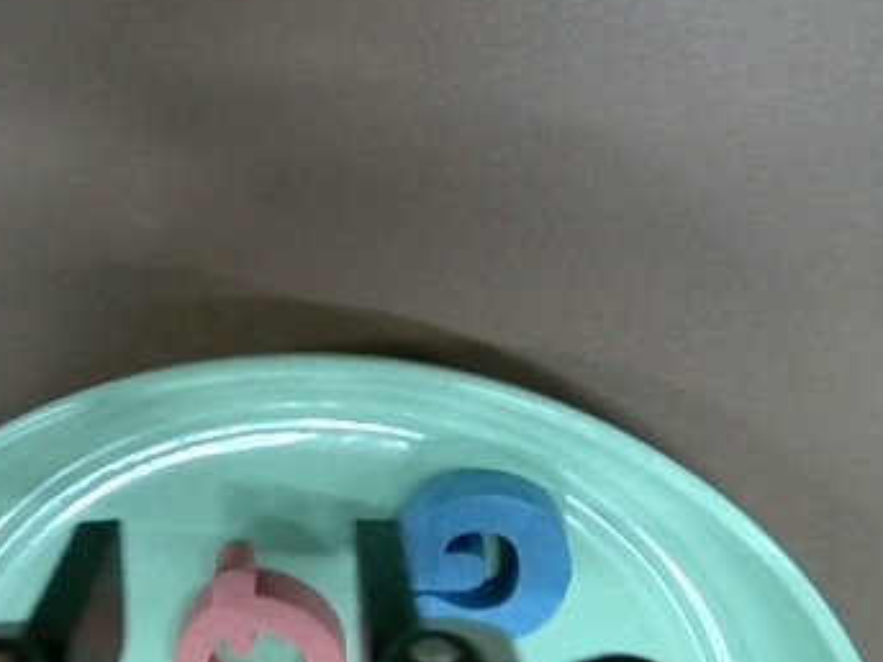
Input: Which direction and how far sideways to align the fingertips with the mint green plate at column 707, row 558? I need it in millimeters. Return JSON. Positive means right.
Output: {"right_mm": 80}
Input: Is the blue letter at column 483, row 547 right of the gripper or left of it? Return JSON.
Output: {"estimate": "right"}
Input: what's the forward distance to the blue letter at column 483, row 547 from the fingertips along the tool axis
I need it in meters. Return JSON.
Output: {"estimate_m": 0.011}
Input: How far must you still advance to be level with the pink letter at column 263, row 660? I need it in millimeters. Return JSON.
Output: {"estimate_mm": 21}
